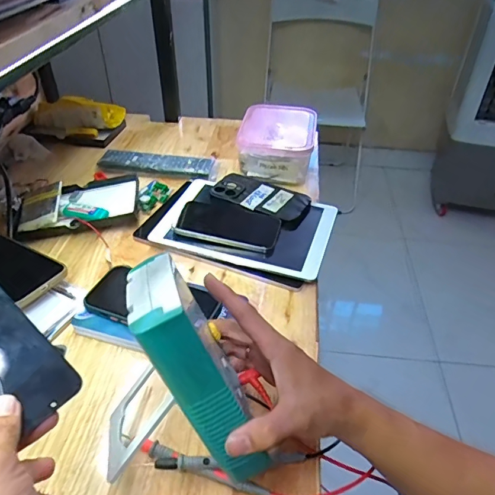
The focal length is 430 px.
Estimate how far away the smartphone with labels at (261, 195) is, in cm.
65.5
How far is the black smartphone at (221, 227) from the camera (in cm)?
60.2
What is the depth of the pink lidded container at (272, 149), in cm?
75.4
